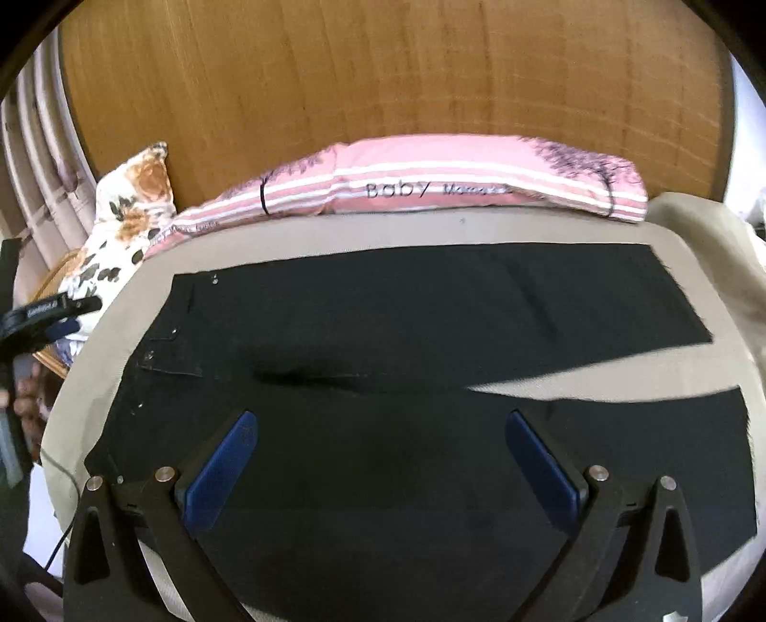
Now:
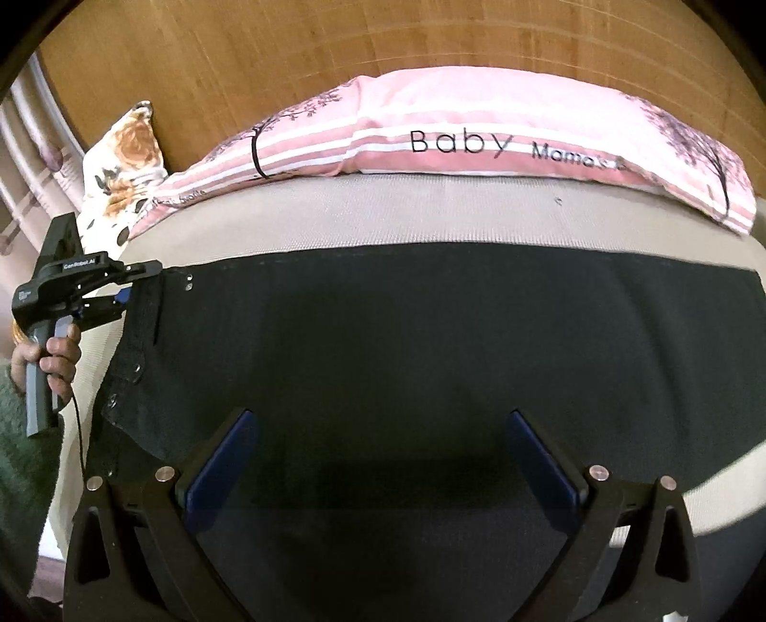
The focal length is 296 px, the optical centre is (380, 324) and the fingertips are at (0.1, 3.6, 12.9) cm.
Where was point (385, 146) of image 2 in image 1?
[351, 194]
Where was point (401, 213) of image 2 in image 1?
[360, 235]
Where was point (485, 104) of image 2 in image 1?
[413, 162]
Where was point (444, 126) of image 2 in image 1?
[387, 179]
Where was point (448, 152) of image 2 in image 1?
[390, 196]
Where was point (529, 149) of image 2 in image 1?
[442, 189]
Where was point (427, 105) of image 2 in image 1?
[378, 166]
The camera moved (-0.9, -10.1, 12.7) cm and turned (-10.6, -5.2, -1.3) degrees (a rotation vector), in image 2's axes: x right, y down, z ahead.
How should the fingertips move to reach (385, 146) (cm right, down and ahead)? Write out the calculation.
Same point in image 1: (351, 194)
Lens distortion: too large to triangulate
Depth by eye ≈ 25.0 cm
Right of the camera ≈ 0.5 cm
Down from the camera ≈ -17.3 cm
From the fingertips = (right, down, depth) − fingertips = (0.5, -17.3, 25.0) − (0.1, 3.6, 12.9) = (0.4, -20.9, 12.1) cm
Is that point where the fingertips would close? no
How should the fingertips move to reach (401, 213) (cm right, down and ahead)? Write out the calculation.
Same point in image 1: (360, 235)
Lens distortion: small
With the camera's turn undone = (360, 235) rotated by (10.6, 5.2, 1.3) degrees = (389, 171)
Parallax in y = 171 − 213 = -42 px
Pixels from centre = 171 − 324 = -153 px
Depth = (focal length × move down − pixels from centre × move ahead) / parallax = (296 × (-10.1) − (-153) × 12.7) / (-42) = (-2989.6 − (-1943.1)) / (-42) = -1046.5 / (-42) = 24.9 cm
Right of the camera ≈ 1.9 cm
Down from the camera ≈ -9.9 cm
From the fingertips = (right, down, depth) − fingertips = (1.9, -9.9, 24.9) − (0.1, 3.6, 12.9) = (1.8, -13.5, 12.0) cm
Is that point where the fingertips would close? no
